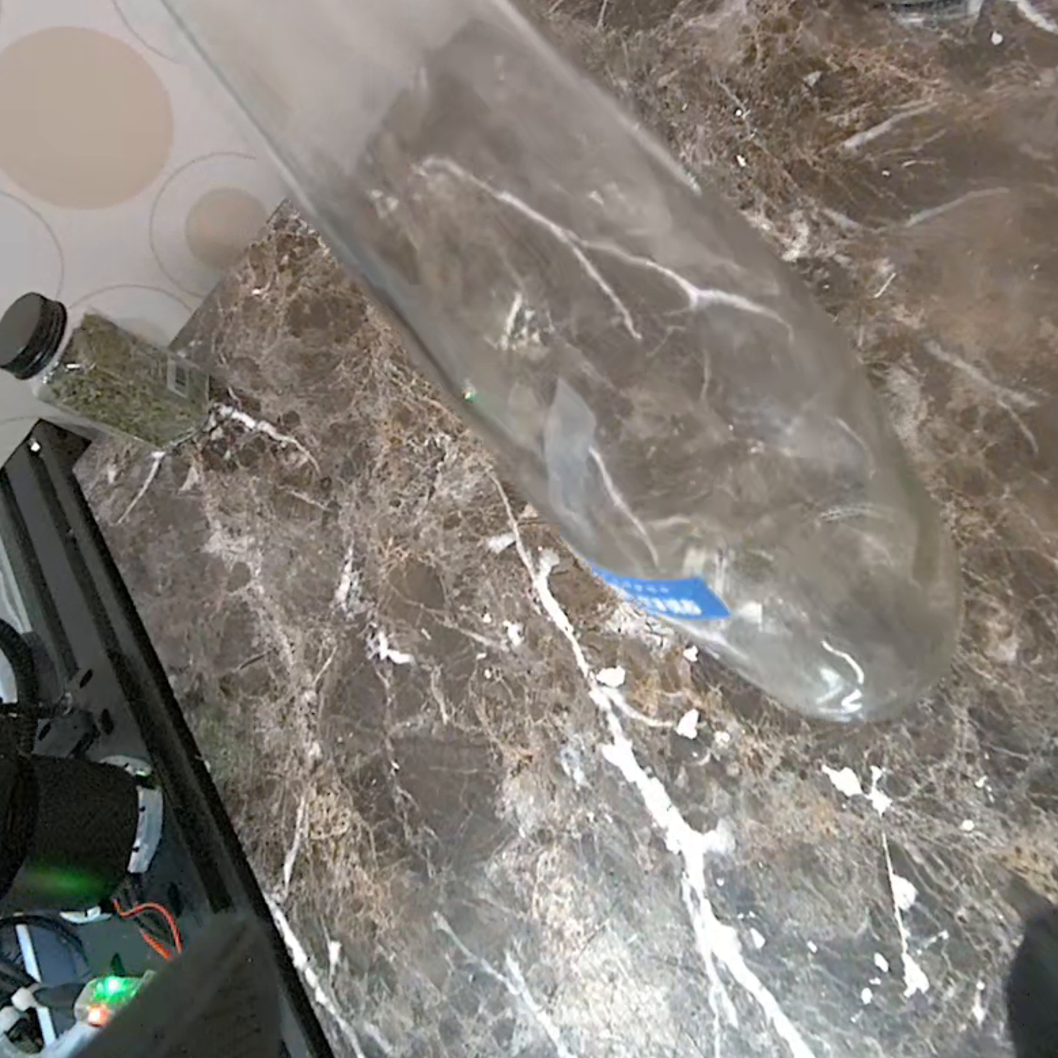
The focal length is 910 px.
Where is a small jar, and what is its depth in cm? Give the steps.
Location: (107, 375)
Opposite edges: (77, 420), (123, 328)
Span in pixels = sqrt((123 - 77)^2 + (420 - 328)^2) = 103 px
Real span ≈ 5.4 cm
Depth = focal length * real span / span in pixels = 910 * 5.4 / 103 = 47.7 cm
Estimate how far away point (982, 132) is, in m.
0.385
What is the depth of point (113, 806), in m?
0.420
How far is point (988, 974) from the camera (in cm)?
27.8
